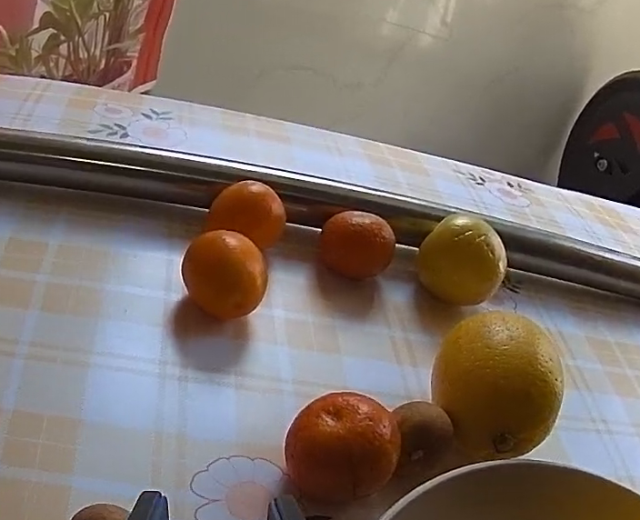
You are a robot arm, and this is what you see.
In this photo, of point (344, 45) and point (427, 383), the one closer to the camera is point (427, 383).
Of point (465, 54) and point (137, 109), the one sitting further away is point (465, 54).
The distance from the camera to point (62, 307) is 26cm.
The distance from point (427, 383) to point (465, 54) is 133cm.
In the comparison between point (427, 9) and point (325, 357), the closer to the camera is point (325, 357).
